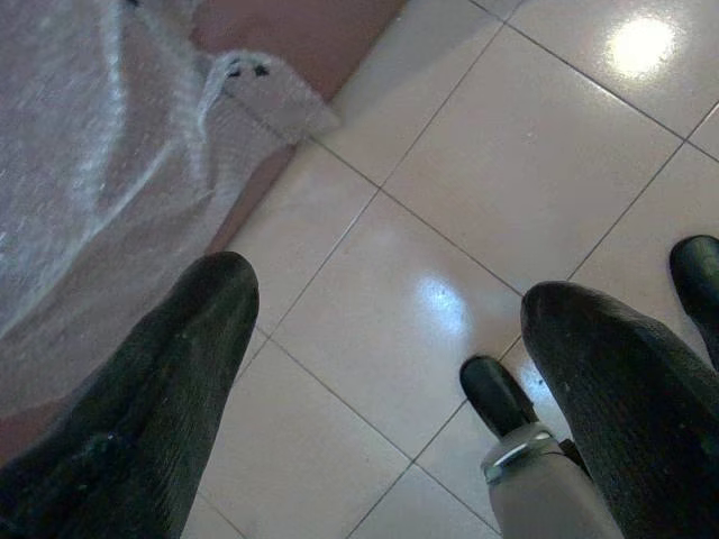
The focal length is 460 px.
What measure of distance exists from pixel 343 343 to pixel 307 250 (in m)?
0.154

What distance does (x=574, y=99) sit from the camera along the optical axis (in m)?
0.618

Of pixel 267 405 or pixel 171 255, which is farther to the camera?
pixel 267 405

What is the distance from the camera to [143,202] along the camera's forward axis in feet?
1.273

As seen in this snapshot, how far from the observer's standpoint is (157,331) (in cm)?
7.0

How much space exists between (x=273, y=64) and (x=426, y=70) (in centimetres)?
28.6

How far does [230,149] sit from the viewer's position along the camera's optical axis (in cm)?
46.9

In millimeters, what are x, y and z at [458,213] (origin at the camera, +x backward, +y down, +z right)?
(-661, -79, 139)

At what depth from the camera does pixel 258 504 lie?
744mm

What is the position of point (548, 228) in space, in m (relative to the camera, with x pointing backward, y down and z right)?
(-0.634, -0.056, 0.258)

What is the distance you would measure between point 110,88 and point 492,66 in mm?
513

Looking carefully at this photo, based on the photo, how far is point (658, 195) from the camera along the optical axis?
0.602 meters

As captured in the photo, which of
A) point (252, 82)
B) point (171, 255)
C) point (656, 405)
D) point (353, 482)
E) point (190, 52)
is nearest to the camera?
point (656, 405)

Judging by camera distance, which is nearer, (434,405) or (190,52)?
(190,52)

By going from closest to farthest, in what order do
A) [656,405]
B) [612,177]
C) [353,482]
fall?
[656,405], [612,177], [353,482]

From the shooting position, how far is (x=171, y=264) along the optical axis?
1.739 feet

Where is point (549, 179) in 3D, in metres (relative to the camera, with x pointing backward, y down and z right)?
(-0.630, -0.124, 0.259)

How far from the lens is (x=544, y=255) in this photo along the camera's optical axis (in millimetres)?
637

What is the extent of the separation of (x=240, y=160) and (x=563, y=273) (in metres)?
0.451

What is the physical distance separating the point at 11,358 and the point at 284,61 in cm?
36.4

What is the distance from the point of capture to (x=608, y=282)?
2.038ft

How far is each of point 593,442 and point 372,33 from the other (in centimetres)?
67.9

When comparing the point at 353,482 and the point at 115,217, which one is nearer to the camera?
the point at 115,217
